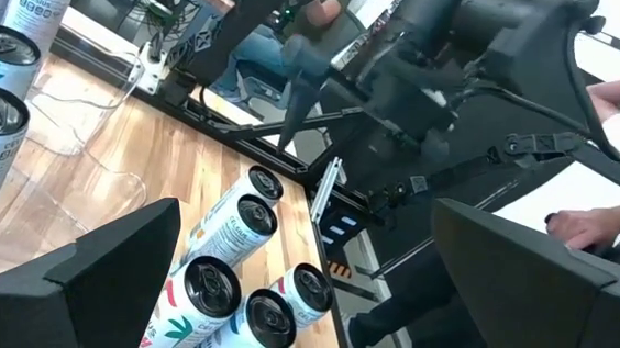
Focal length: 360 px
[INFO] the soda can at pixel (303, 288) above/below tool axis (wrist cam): Down: 19.9 centimetres
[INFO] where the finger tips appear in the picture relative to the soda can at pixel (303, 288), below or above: Above
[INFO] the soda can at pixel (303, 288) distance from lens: 36.4 centimetres
